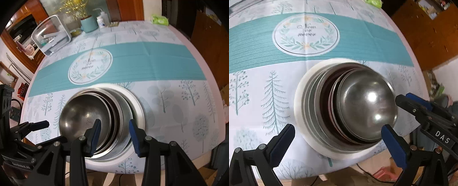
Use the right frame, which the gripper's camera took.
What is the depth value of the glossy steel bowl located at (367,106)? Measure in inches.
5.7in
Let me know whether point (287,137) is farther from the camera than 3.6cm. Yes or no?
yes
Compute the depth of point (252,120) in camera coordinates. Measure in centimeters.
13.9cm
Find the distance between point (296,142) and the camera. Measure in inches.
6.5in
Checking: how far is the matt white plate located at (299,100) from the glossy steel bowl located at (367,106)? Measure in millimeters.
119mm
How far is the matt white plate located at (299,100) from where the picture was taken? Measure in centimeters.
17.4cm
